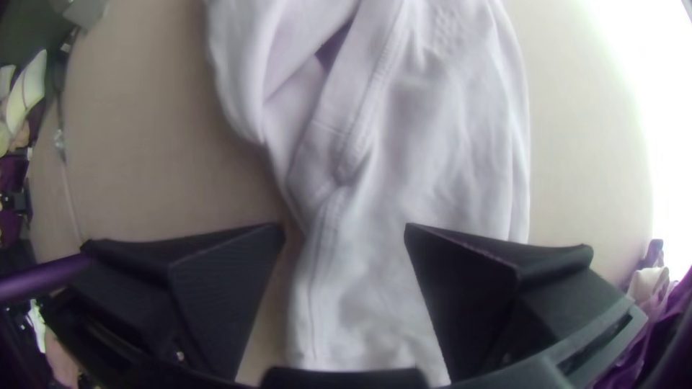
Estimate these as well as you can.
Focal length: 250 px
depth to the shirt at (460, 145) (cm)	11.3
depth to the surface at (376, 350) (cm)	12.3
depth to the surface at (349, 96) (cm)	10.6
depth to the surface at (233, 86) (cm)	10.2
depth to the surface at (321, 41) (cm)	10.8
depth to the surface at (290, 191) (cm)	11.5
